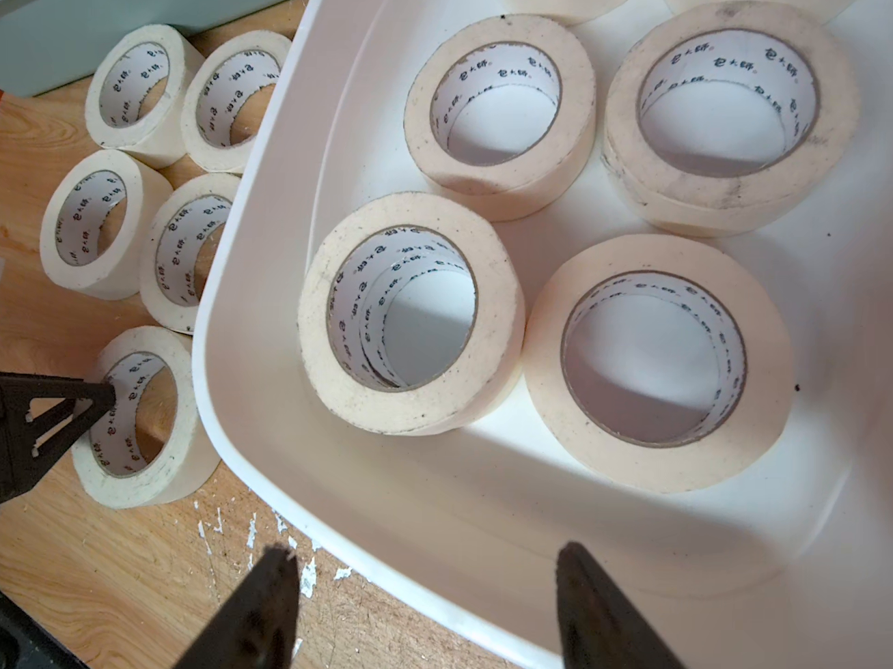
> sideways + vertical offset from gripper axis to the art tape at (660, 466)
8.5 cm right and 3.4 cm down
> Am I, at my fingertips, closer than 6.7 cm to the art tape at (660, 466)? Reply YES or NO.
NO
